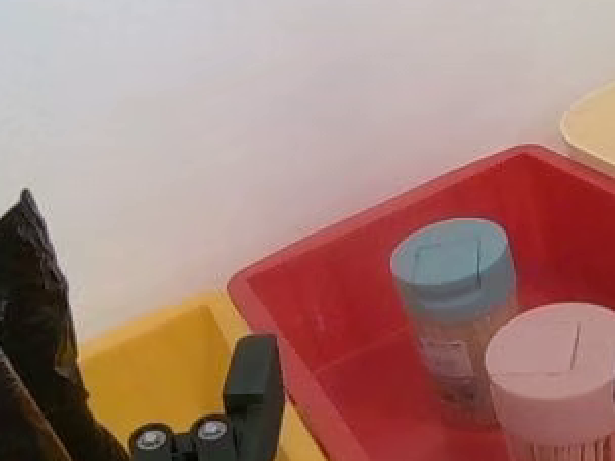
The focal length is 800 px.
Please tell me the depth of the spot at (213, 306) as seen from the camera. Answer in inches.
=> 15.3 inches
In terms of distance from the camera, by what margin does the spot at (278, 211) exceed the spot at (29, 75) in inches?
=> 2.3 inches
camera to the spot at (168, 187) distance pls
Answer in inches.
=> 16.8 inches
Report the depth value at the spot at (43, 81). Answer in inches.
=> 15.4 inches
What distance is there between the spot at (357, 308) and the spot at (213, 306) in inches?
=> 3.2 inches
Estimate the distance between the camera and the spot at (357, 308). Answer in inches.
=> 16.9 inches
For this image, determine the depth of the spot at (128, 213). Answer in inches.
=> 16.6 inches
